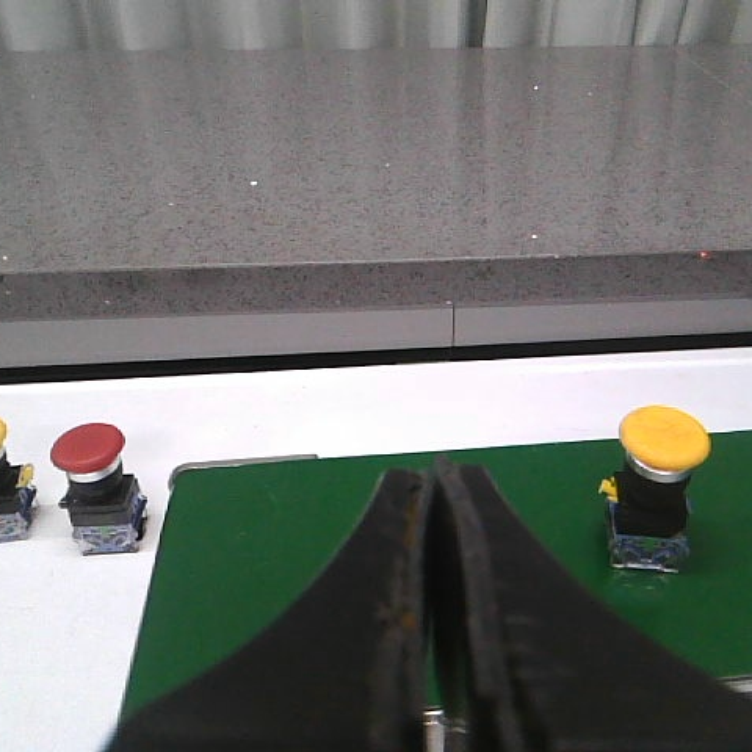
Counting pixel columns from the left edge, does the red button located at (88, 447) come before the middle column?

yes

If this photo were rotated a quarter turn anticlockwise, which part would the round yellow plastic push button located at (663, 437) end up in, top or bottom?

top

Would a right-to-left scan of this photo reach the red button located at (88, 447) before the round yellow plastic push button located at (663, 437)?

no

